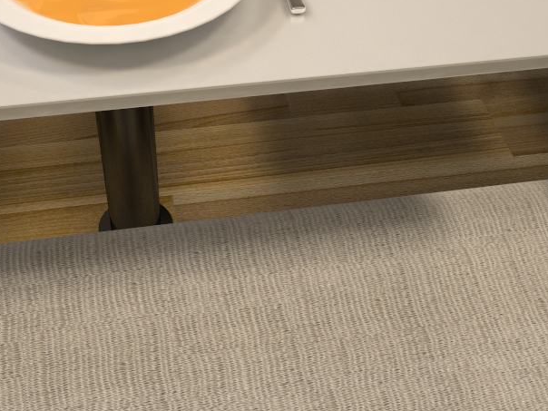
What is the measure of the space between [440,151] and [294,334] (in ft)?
3.33

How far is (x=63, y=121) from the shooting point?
1809 millimetres

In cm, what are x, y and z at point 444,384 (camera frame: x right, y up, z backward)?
(19, -20, -90)

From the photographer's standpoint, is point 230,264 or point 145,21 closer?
point 145,21

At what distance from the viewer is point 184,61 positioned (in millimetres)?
782

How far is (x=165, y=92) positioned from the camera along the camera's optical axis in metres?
0.75

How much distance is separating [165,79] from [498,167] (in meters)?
1.19

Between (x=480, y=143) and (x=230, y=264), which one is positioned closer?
(x=230, y=264)

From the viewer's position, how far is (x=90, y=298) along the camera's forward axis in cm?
89

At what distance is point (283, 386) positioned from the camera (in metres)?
0.87

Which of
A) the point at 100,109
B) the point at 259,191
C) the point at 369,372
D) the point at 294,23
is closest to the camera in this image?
the point at 100,109

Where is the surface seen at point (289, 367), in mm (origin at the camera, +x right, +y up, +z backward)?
(17, -178, -884)

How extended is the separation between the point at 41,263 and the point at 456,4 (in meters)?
0.54

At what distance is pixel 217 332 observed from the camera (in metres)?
0.89

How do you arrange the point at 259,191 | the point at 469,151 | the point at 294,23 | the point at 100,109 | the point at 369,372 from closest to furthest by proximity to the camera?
1. the point at 100,109
2. the point at 294,23
3. the point at 369,372
4. the point at 259,191
5. the point at 469,151

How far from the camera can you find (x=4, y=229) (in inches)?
62.7

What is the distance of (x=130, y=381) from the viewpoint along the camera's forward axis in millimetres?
857

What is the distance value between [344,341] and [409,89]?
3.81 feet

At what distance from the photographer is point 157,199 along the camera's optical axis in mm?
1533

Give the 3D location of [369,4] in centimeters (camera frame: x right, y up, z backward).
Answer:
(10, 21, -86)

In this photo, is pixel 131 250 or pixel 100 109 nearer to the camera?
pixel 100 109

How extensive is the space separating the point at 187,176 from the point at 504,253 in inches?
34.7

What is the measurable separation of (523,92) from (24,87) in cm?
150
